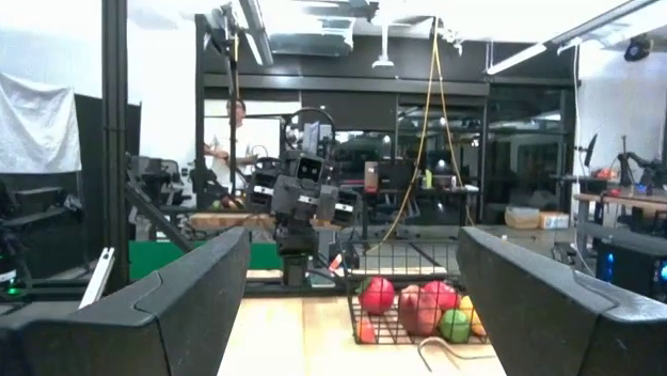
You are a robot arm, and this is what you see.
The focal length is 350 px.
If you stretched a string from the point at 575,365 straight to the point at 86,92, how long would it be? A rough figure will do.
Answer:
About 441 cm.
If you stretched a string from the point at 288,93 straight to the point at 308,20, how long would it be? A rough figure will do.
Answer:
About 106 cm.
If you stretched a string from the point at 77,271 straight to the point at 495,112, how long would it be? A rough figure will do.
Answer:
About 541 cm.
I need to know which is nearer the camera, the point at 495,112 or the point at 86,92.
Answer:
The point at 86,92.
